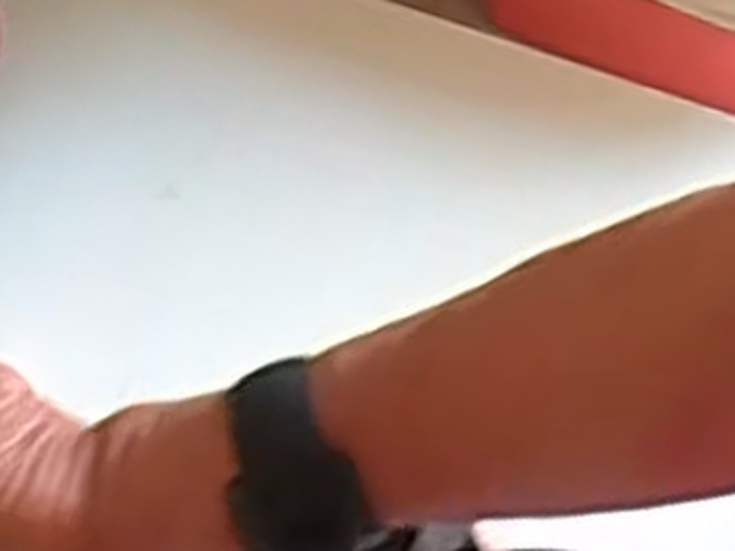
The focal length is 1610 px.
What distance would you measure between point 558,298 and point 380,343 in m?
0.05

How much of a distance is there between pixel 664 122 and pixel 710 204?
252 mm

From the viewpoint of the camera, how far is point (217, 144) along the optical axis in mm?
638

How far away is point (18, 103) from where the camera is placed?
63.4cm

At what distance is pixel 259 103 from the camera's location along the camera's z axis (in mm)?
641

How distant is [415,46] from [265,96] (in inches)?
2.60

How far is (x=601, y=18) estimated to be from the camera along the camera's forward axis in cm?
76.2

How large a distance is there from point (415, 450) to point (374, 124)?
0.750ft

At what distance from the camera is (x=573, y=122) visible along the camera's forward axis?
0.65 metres

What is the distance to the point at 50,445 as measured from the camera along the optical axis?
0.47 meters

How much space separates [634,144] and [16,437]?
292 millimetres

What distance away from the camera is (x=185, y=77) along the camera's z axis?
0.64 meters

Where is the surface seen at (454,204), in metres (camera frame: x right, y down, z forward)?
(0.034, -0.028, 0.639)

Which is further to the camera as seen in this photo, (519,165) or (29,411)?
(519,165)

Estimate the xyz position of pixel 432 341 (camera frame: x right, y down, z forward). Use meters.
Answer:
(0.017, 0.018, 0.439)

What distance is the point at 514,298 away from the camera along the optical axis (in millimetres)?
430

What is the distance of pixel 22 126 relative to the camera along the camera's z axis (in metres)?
0.63

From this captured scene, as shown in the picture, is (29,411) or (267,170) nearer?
(29,411)

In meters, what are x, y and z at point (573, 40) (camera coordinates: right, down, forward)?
(0.099, -0.113, 0.782)

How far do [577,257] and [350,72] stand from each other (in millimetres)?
243
